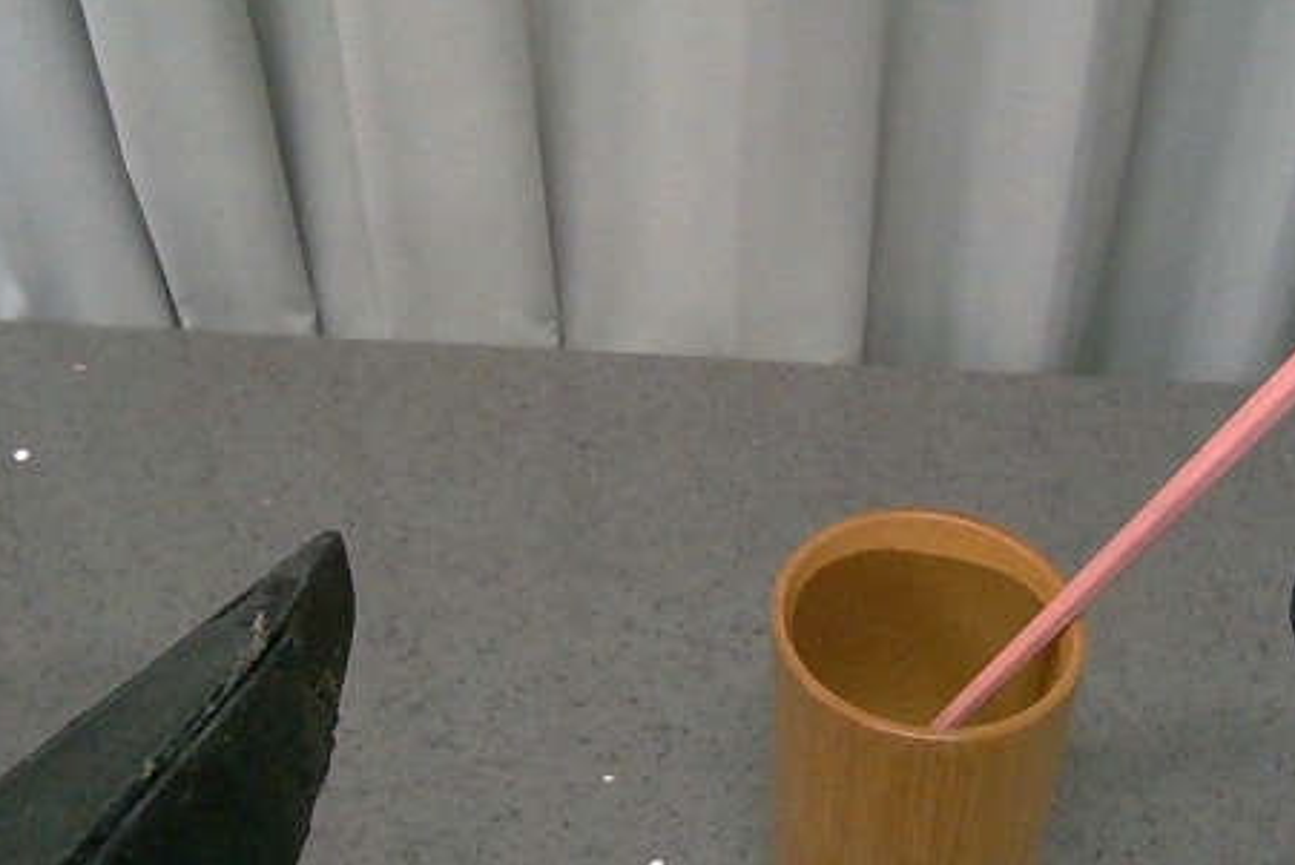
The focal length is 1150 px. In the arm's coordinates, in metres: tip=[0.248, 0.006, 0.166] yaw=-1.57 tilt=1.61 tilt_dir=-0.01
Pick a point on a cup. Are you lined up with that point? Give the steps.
Cup: at (908, 831)
Going straight down, the gripper lands: below the image
Offset right in the image ~ 0.038 m
Offset up in the image ~ 0.119 m
Image right, in the arm's axes = (cos(yaw), sin(yaw)) = (cos(-1.57), sin(-1.57)) = (0.001, -1.000)
Image up, in the arm's axes = (-sin(yaw), cos(yaw)) = (1.000, 0.001)
Move = offset right * image right + offset up * image up = 0.038 * (0.001, -1.000) + 0.119 * (1.000, 0.001) = (0.119, -0.038) m
New position = tip + move = (0.248, 0.006) + (0.119, -0.038) = (0.367, -0.032) m
Length of the move = sqrt(0.119**2 + (-0.038)**2) = 0.125 m
Lined up (within 0.02 m)? 0.125 >= 0.02, so no
